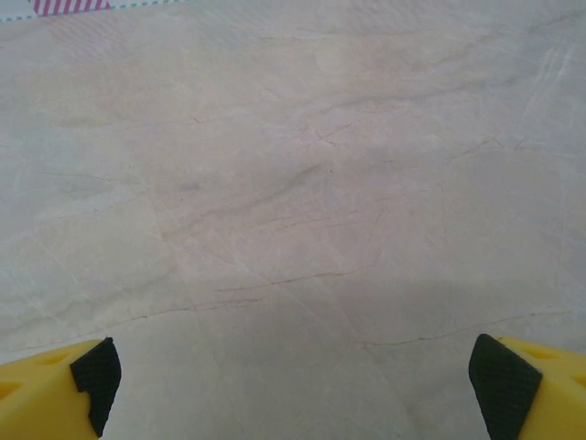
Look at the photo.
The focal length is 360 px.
The picture puts point x=227, y=44 at a depth of thirty centimetres.
From where the picture was taken, point x=181, y=338 is about sixteen centimetres away.
Checking point x=271, y=156 against point x=167, y=322, the one with less depth is point x=167, y=322.
Depth comparison of point x=440, y=399 and point x=166, y=201: the farther is point x=166, y=201.
